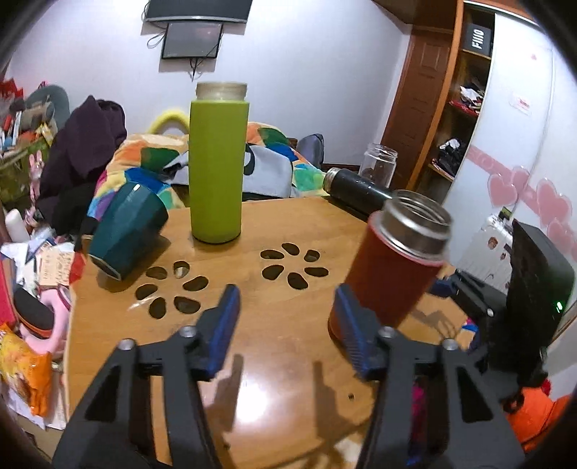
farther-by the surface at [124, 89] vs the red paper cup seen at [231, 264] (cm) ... not in this picture
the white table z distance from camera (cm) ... not found
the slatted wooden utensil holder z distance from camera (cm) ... not in view
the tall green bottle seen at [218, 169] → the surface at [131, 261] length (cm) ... 13
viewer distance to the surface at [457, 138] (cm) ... 126
